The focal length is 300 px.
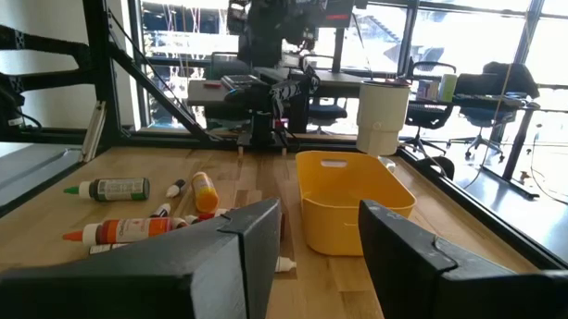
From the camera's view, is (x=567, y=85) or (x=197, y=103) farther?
(x=567, y=85)

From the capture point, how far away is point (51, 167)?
24.36 inches

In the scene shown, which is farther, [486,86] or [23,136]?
[486,86]

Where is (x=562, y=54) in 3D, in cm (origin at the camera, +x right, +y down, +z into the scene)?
(341.2, -129.2, 350.4)

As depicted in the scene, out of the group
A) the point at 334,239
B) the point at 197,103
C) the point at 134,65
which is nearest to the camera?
the point at 334,239

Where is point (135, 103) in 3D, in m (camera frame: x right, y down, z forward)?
(-1.706, -0.652, 3.499)

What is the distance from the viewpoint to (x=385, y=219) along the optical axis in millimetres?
84

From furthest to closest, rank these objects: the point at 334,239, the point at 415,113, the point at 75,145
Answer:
the point at 415,113 → the point at 75,145 → the point at 334,239

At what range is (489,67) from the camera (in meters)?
2.967

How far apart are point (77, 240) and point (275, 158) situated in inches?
16.76

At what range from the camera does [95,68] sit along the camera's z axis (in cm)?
65.8

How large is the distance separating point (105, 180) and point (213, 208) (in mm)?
175

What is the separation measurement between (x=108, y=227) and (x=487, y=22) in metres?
4.346

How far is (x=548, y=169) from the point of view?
316.2 centimetres

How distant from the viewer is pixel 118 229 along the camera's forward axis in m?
0.365

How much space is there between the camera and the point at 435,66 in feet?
10.833

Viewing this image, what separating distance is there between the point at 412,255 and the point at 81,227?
466 millimetres

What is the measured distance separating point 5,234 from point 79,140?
0.383m

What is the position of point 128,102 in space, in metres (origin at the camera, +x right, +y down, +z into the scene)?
(-1.758, -0.651, 3.435)

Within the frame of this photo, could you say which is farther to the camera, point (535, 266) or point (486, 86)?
point (486, 86)

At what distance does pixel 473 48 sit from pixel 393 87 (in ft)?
12.280

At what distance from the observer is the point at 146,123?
361.1 centimetres

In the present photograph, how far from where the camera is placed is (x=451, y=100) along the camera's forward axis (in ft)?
7.638
